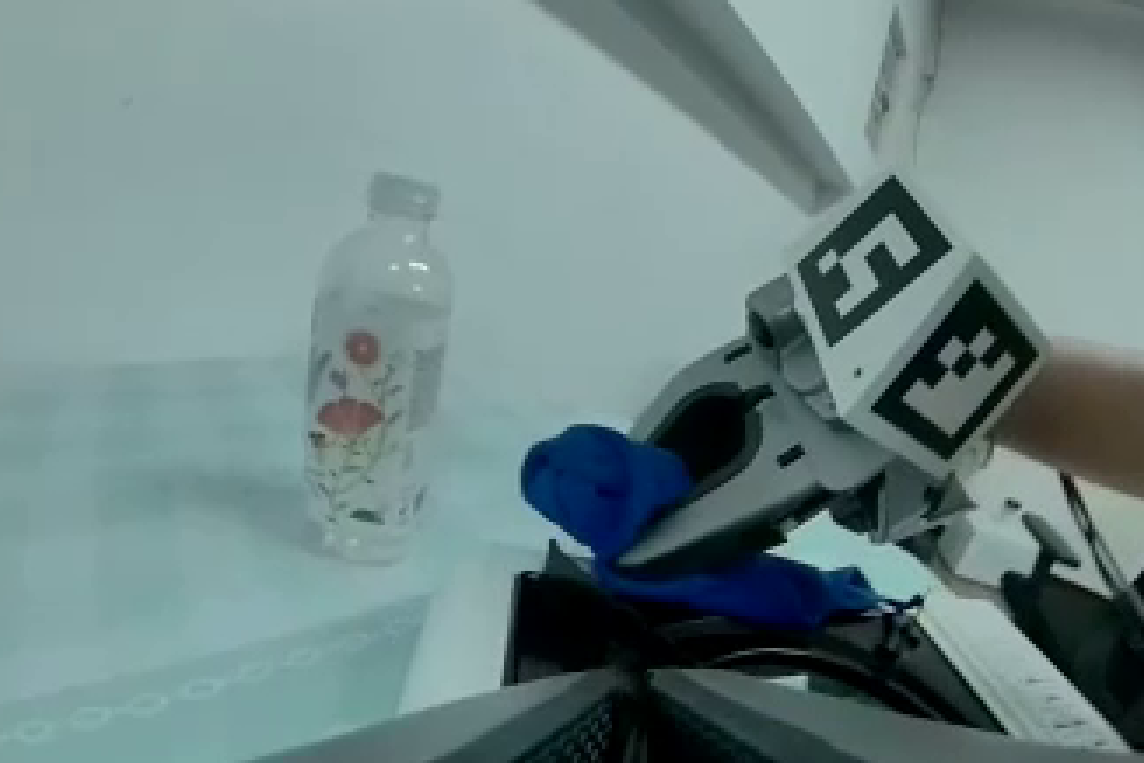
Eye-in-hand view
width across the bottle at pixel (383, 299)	7.3 centimeters
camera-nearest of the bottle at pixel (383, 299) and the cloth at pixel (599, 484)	the cloth
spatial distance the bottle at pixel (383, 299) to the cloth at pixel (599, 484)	15.5 centimeters
